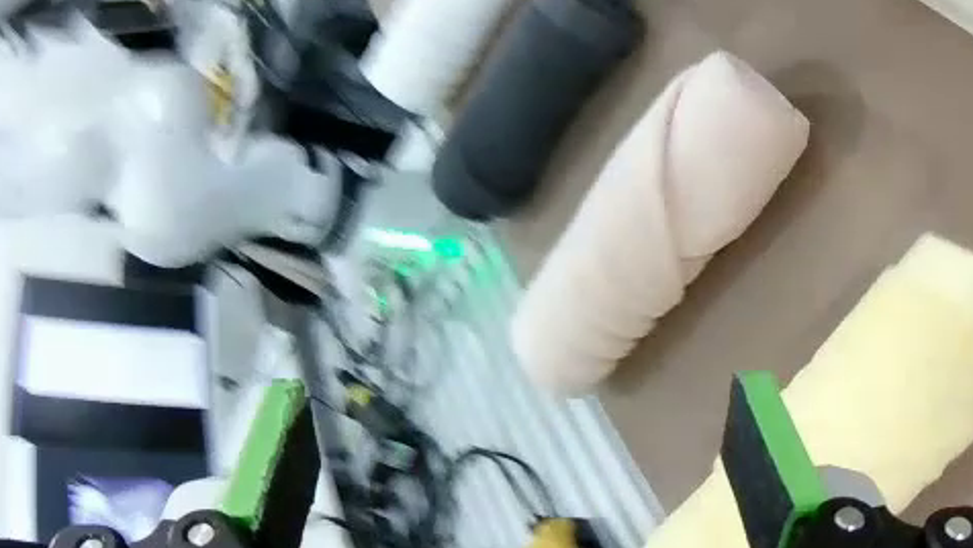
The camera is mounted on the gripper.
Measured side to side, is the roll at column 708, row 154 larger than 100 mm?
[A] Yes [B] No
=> B
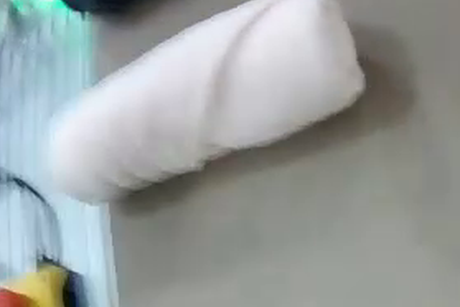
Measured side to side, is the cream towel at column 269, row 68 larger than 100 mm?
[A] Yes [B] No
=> B
